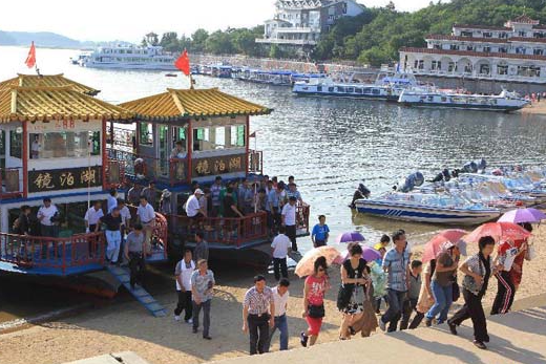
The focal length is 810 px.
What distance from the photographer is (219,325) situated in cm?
1694

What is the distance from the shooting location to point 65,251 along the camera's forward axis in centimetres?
1860

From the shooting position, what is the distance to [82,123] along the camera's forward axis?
66.1 ft

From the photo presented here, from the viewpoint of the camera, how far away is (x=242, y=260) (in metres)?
22.4

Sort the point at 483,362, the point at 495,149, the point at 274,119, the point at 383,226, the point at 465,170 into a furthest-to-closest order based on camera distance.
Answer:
the point at 274,119 → the point at 495,149 → the point at 465,170 → the point at 383,226 → the point at 483,362

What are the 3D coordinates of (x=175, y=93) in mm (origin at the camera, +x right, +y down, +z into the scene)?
(-2780, -2525, 23234)

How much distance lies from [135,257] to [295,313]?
3.79 m

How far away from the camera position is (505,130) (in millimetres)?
73048

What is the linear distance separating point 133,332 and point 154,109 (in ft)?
25.8

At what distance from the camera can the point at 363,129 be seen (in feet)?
231

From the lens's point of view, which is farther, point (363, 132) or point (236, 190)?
point (363, 132)

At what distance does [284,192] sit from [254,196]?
807 mm

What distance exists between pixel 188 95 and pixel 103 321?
27.0 feet

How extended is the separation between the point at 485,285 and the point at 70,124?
11787mm

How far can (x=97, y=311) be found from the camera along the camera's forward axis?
18.4m

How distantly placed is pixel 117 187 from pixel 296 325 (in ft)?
22.5

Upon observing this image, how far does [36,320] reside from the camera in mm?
17751

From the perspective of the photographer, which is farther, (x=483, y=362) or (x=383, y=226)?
(x=383, y=226)

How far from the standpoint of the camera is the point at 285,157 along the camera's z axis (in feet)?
166

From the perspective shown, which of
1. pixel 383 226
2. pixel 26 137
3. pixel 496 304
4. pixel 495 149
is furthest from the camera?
pixel 495 149

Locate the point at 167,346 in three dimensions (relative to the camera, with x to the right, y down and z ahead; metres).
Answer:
(-2.03, 3.18, 15.63)

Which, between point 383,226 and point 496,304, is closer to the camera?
point 496,304

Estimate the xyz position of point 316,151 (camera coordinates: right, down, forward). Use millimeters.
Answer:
(2903, -2029, 54153)
